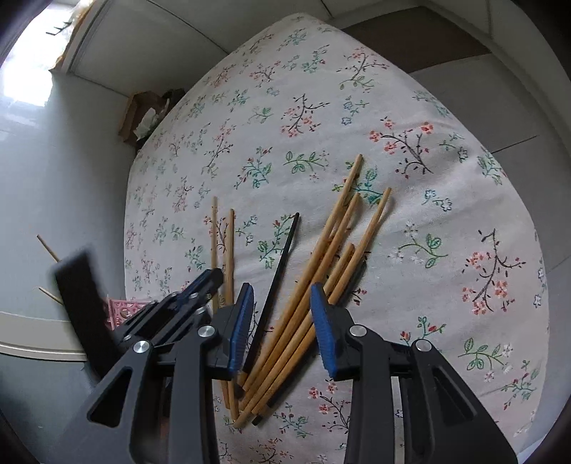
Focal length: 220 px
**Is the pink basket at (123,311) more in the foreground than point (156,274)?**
yep

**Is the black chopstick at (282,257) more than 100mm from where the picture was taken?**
yep

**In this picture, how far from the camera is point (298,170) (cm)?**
Approximately 18.9cm.

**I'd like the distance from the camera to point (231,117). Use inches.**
Roughly 10.1in from the viewpoint.

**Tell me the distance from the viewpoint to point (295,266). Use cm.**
Depth: 17.7cm.

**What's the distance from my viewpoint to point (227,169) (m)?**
0.242m.

